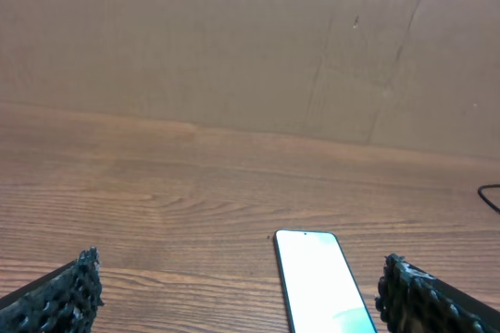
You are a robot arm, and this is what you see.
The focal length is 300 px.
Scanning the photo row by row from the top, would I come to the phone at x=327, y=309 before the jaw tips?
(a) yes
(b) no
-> b
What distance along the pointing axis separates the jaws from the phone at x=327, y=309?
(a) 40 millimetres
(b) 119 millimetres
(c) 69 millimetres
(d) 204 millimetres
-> b
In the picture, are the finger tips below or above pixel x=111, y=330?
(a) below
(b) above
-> b
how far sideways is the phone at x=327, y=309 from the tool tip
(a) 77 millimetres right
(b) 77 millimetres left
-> a
